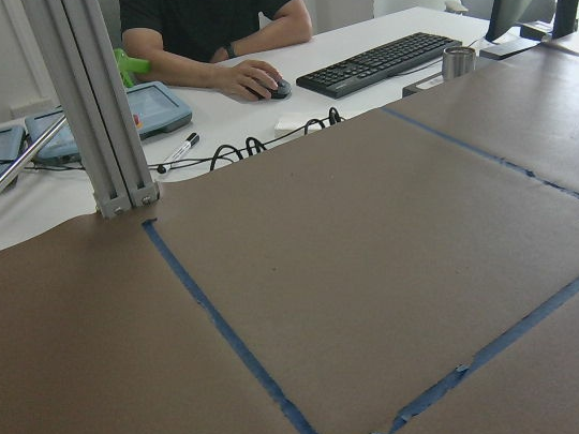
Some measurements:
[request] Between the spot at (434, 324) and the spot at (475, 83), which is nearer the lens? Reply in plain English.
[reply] The spot at (434, 324), it seems.
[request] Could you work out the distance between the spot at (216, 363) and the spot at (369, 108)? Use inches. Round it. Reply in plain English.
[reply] 28 inches or so.
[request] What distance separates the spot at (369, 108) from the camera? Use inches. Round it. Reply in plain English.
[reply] Somewhere near 39 inches.
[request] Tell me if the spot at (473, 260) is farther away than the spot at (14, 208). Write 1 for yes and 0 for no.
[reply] 0
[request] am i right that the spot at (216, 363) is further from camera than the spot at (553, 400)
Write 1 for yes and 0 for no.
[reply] 1
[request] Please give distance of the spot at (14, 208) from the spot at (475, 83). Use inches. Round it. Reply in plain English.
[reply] Best guess: 30 inches.
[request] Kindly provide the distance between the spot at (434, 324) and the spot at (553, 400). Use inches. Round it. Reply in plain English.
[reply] Best guess: 4 inches.
